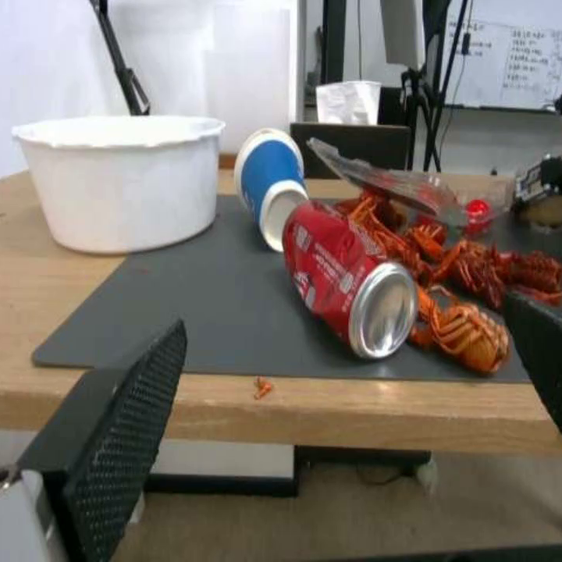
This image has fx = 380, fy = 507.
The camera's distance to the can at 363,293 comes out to 25cm.
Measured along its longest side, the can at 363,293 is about 14cm.
